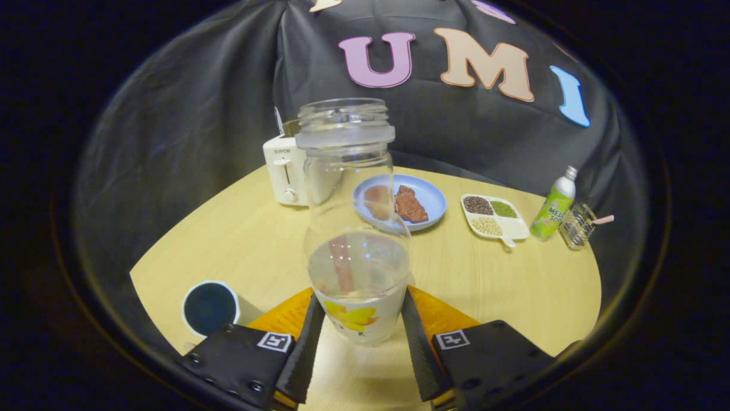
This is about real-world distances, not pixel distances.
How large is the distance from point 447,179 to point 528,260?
1.165ft

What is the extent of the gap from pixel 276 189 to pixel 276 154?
0.098 meters

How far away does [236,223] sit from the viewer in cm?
40.0

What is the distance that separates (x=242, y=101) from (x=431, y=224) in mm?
906

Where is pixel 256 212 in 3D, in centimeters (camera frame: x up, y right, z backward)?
(-1.7, -27.5, -43.6)

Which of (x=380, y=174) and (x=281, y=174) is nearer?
(x=380, y=174)

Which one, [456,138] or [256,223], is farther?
[456,138]

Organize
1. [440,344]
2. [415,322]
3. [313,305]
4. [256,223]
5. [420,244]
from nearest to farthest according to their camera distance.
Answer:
[440,344], [415,322], [313,305], [420,244], [256,223]

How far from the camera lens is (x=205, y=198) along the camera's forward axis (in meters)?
0.586

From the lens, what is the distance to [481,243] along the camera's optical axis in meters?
0.315

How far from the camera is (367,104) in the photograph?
0.231ft

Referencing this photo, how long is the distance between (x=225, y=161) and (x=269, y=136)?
27.8 cm

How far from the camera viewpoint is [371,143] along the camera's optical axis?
0.075 m

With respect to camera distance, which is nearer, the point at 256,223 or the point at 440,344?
the point at 440,344

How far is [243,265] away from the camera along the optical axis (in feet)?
0.987

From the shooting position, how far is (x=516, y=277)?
0.793 feet

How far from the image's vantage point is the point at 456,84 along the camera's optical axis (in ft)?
1.581

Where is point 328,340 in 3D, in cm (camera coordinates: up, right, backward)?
(-20.5, -4.9, -19.5)

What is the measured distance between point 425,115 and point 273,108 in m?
0.719

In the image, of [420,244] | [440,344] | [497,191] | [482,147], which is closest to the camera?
[440,344]

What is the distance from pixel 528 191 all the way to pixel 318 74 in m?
1.035

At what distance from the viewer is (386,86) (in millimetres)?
600

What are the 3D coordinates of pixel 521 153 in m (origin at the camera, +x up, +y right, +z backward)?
(0.225, 0.560, -0.504)
